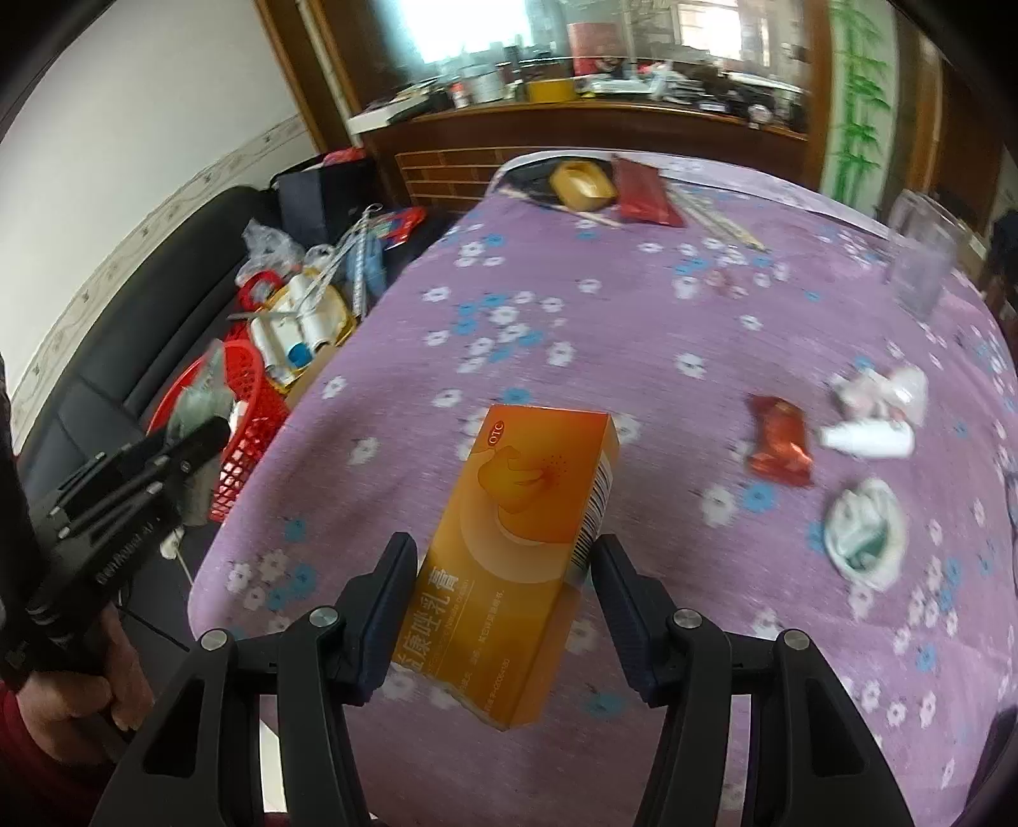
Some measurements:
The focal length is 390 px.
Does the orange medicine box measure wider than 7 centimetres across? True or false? False.
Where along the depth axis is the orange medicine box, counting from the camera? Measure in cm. 11.2
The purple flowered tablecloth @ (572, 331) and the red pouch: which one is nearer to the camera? purple flowered tablecloth
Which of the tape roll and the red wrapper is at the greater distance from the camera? tape roll
